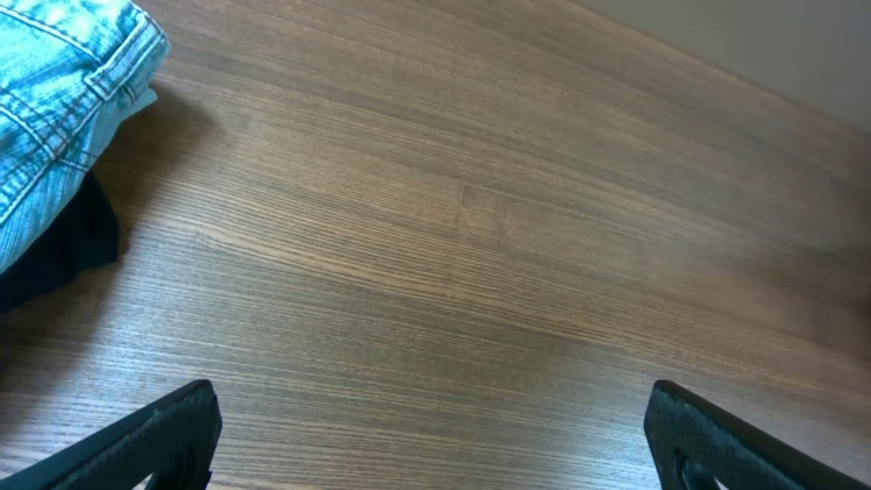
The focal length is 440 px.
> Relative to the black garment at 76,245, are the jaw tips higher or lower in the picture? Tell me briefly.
The jaw tips are lower in the picture.
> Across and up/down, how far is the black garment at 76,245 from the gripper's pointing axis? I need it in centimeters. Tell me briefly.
You'd move 18.4 cm to the left and 2.6 cm down.
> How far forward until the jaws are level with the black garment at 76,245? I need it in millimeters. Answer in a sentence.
For the fingertips to be even with the black garment at 76,245, the arm must advance 130 mm.
